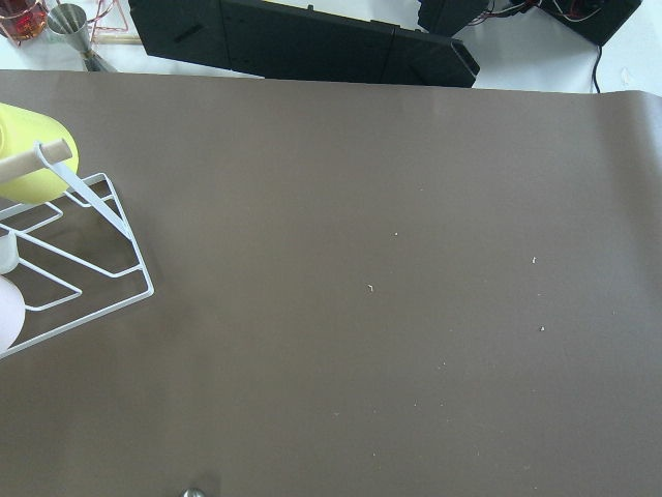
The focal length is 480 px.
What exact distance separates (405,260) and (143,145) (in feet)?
0.970

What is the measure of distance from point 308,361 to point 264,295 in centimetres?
7.7

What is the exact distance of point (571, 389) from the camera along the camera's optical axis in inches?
18.61

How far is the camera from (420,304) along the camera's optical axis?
1.577 ft

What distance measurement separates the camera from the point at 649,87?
70.0 centimetres

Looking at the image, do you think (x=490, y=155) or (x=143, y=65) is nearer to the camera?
(x=490, y=155)

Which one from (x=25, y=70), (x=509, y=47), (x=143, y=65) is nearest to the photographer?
(x=25, y=70)

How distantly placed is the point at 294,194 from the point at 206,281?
12.5 centimetres

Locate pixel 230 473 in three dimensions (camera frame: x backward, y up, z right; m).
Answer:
(-0.424, -0.196, -0.089)

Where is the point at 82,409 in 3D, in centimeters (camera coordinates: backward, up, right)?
(-42.6, -14.0, -22.1)

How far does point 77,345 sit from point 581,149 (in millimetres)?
565

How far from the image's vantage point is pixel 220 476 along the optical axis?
1.385 ft

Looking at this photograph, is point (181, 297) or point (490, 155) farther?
point (490, 155)

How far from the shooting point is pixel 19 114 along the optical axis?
1.126 ft

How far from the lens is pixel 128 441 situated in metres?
0.423

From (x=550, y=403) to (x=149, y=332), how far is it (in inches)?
15.36

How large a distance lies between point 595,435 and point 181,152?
1.634ft

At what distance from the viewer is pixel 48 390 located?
16.83 inches

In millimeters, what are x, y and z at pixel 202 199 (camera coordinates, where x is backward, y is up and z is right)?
(-488, 53, -131)

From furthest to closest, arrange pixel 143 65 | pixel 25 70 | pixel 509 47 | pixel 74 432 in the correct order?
1. pixel 509 47
2. pixel 143 65
3. pixel 25 70
4. pixel 74 432

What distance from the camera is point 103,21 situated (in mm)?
636

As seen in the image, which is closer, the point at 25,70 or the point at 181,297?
the point at 181,297

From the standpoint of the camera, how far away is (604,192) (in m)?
0.534
